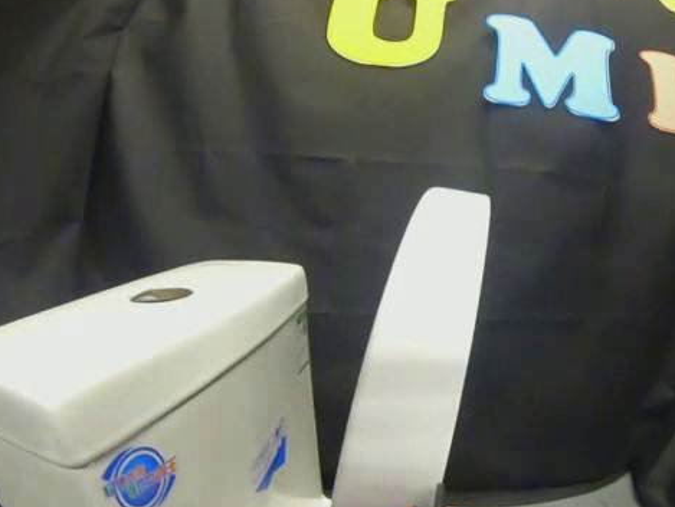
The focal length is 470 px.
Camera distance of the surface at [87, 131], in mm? 923 millimeters.
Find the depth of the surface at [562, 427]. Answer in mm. 1004 millimeters.
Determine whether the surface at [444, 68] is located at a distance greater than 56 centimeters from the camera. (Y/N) Y.
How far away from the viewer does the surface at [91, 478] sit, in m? 0.167 meters.
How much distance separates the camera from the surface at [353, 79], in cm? 101.8 centimeters.
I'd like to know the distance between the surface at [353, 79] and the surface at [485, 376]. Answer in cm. 83.8 centimeters.
